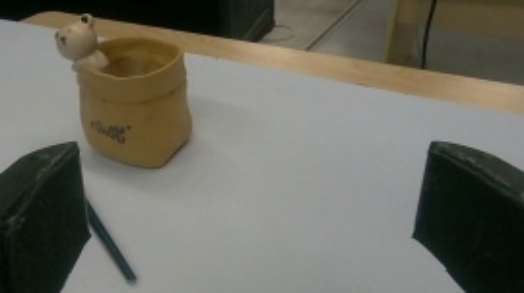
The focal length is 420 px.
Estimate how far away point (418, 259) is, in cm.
24.0
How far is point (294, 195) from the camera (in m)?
0.290
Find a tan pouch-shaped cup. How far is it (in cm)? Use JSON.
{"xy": [136, 117], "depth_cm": 29.1}
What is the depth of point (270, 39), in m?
2.269
